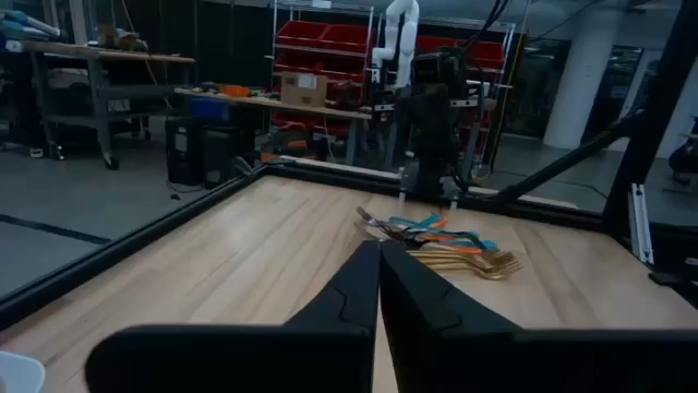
In camera coordinates, the spot at column 88, row 84 has a depth of 10.6 feet.
From where the picture was taken, the spot at column 99, row 50 is about 9.9 feet away.
distance from the spot at column 390, row 374 to the spot at column 99, row 50 is roughly 12.5 feet
The spot at column 158, row 229 appears at a camera distance of 1.6 feet.
